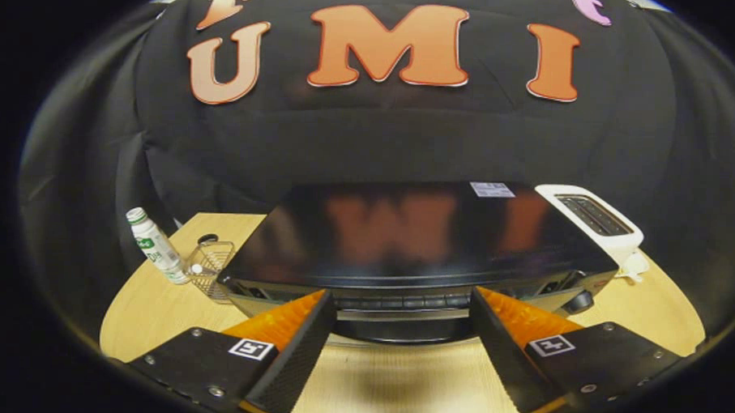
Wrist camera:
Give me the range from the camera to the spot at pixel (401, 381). 24.8 cm
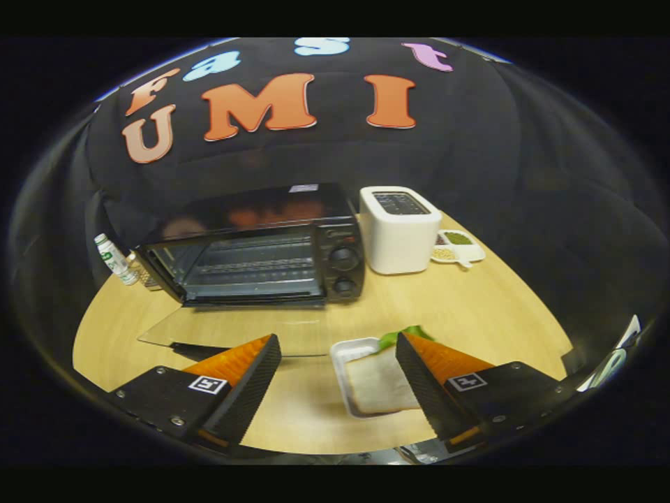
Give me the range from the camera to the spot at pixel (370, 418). 21.7 cm
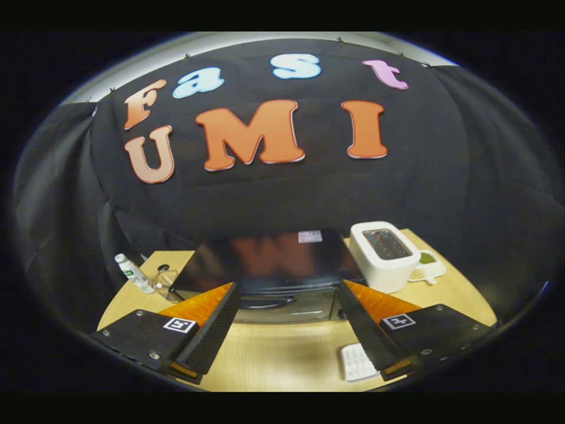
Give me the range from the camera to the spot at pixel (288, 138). 59.8 cm
